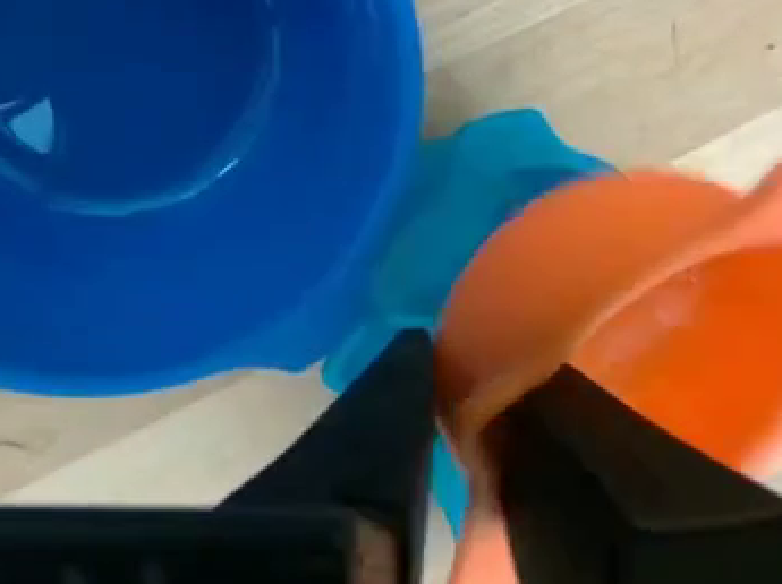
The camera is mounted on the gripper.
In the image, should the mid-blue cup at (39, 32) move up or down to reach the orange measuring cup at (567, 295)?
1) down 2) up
1

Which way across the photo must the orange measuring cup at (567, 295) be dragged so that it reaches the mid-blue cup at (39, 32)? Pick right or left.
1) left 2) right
1

